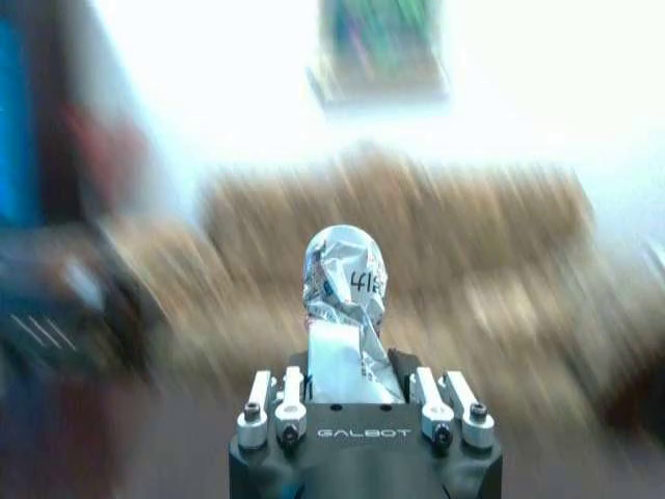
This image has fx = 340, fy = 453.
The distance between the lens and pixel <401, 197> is 144.5 cm.
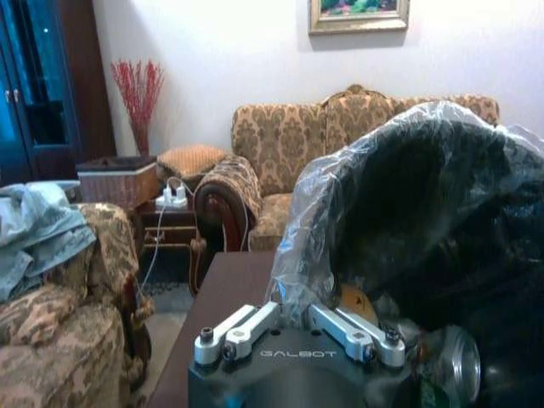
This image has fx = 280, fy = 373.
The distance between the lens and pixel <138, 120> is 236.0 cm.
